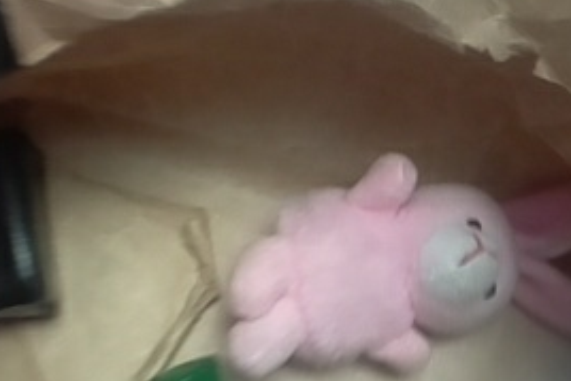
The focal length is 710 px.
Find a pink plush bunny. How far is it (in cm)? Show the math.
Location: (382, 262)
Endpoints: (414, 166), (420, 366)
Apparent size = sqrt((420 - 414)^2 + (366 - 166)^2) = 200 px
Actual size: about 5.0 cm
Depth = focal length * actual size / apparent size = 710 * 5.0 / 200 = 17.8 cm
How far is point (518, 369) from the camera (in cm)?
18.6
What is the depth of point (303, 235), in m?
0.166
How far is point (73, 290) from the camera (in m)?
0.192
